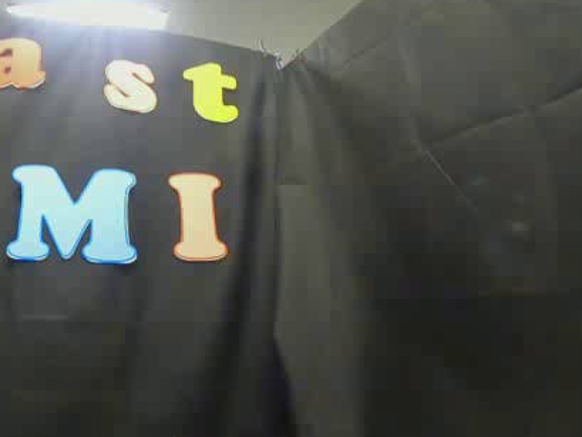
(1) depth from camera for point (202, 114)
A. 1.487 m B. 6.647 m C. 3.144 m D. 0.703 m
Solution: A
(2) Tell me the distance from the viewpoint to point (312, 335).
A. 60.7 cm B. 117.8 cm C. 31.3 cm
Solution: B
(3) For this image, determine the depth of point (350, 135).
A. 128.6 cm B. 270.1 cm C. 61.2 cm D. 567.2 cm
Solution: A
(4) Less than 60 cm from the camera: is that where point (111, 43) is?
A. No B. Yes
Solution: A
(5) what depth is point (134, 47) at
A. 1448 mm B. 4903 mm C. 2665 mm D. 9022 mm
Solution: A
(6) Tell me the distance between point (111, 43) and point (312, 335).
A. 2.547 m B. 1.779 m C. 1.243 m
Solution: C
